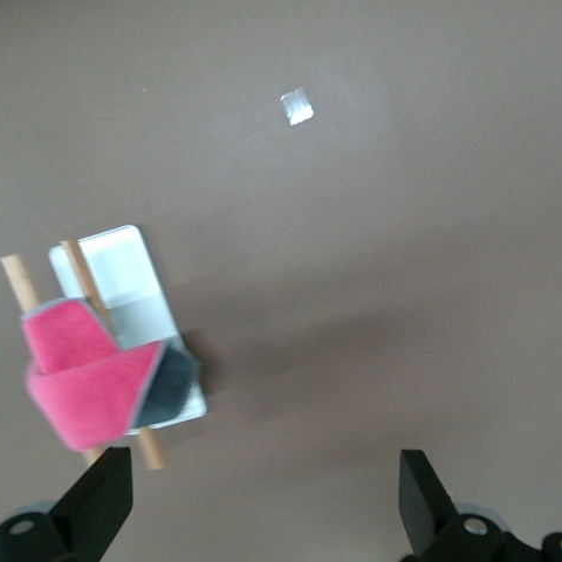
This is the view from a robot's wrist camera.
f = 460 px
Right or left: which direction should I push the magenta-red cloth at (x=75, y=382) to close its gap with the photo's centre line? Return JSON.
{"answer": "right"}
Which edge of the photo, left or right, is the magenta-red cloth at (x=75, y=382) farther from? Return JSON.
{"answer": "right"}
